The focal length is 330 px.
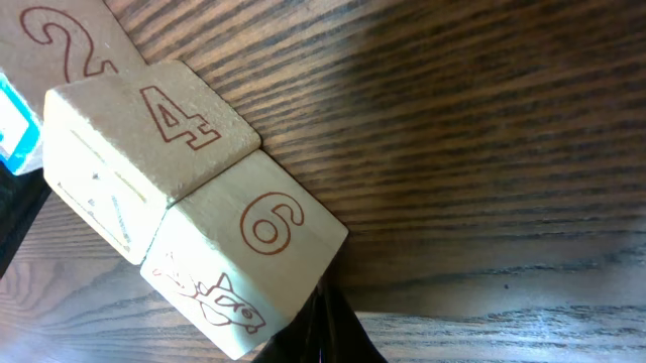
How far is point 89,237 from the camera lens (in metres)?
0.152

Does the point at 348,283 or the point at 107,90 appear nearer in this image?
the point at 107,90

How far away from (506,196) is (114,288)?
0.186 metres

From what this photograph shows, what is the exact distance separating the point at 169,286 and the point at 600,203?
0.284ft

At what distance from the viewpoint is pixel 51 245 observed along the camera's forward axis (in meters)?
0.179

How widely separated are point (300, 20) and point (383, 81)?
2.0cm

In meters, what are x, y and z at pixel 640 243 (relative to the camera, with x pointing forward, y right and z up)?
(0.056, 0.055, -0.011)

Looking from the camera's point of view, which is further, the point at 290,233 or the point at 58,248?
the point at 58,248

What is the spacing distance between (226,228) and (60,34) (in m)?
0.060

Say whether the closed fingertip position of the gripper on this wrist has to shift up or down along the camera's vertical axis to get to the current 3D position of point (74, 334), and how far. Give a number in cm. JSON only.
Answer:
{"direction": "down", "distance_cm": 8.2}

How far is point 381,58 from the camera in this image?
0.198ft

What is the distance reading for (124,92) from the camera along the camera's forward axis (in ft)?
0.217

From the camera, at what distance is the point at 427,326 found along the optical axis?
0.281 ft

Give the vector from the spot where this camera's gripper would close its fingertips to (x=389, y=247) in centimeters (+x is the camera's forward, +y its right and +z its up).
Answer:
(-1.5, 1.7, 1.8)

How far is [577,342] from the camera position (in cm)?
6.9

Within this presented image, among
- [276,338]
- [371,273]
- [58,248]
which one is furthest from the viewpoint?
[58,248]

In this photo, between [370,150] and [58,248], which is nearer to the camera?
[370,150]

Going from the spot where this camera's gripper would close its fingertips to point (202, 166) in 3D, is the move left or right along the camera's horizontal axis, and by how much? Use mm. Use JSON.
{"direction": "left", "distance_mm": 24}

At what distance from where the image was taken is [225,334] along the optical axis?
7.2cm

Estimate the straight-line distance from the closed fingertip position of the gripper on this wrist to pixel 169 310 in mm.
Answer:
93

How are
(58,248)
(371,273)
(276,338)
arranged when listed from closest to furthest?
1. (276,338)
2. (371,273)
3. (58,248)

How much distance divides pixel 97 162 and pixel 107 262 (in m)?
0.120

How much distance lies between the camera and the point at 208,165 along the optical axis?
6.7 cm

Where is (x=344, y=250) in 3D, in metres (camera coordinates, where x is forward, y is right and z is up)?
(0.086, 0.006, -0.019)

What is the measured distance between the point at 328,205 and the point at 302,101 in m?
0.026

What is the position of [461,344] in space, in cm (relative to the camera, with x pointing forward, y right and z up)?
(8.4, 3.6, -4.2)

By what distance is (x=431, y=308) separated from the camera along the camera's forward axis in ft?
0.270
